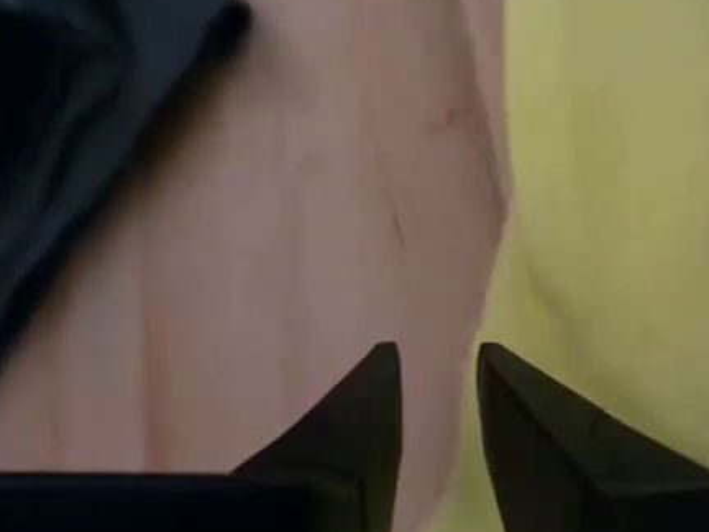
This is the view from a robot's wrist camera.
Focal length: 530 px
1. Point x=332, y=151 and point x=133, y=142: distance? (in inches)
roughly 3.2 inches
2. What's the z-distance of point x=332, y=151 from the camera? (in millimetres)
Point x=332, y=151 sits about 168 millimetres away.
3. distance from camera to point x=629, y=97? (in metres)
It's 0.124 metres away.
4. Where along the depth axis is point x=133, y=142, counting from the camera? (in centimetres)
It's roughly 19.9 centimetres from the lens.
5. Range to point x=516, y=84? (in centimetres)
The camera is 13.8 centimetres from point x=516, y=84.
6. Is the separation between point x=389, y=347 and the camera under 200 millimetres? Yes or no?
Yes.
